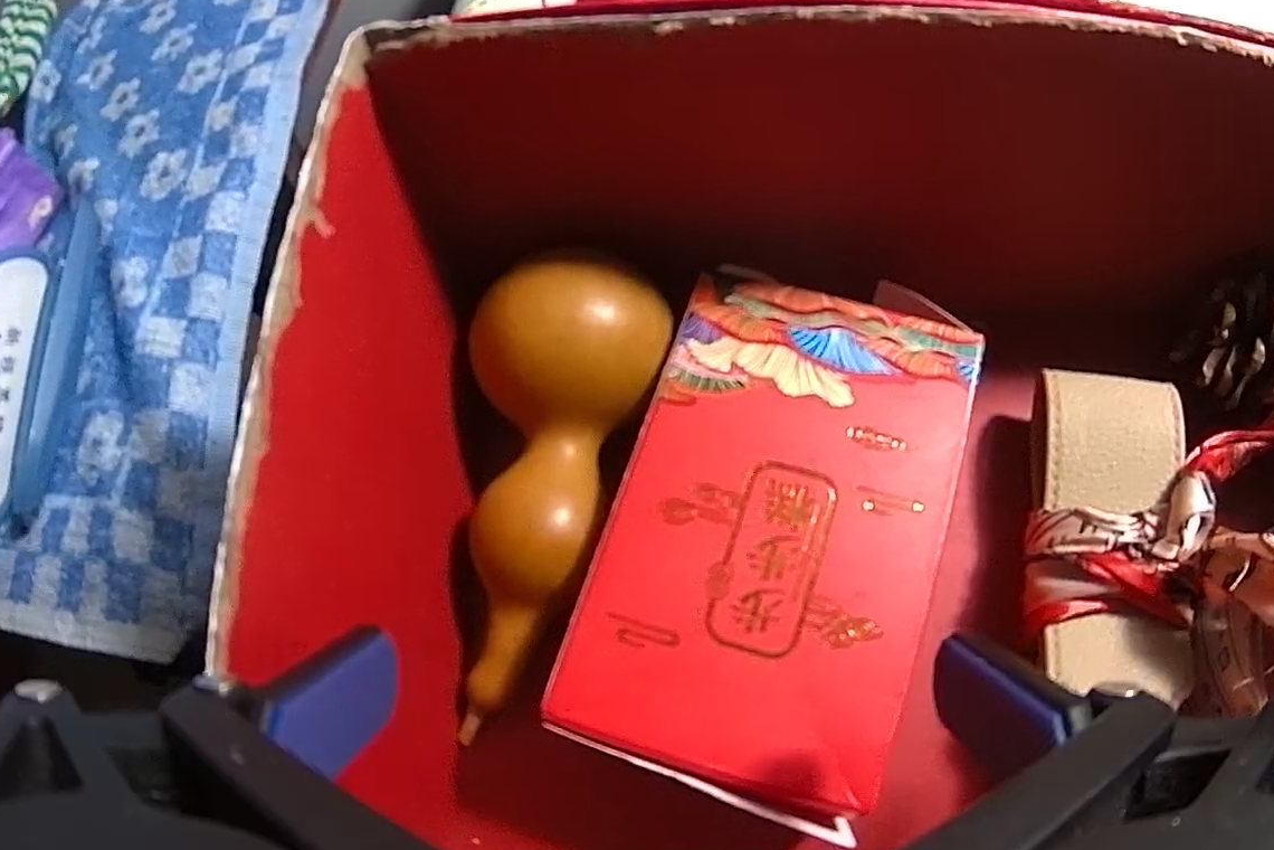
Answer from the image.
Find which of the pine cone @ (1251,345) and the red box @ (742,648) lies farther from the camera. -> pine cone
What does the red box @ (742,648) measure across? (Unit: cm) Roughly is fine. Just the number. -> 8
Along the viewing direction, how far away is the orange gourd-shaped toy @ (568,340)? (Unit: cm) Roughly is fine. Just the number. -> 21
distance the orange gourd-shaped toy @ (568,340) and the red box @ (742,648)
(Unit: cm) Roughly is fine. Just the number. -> 9
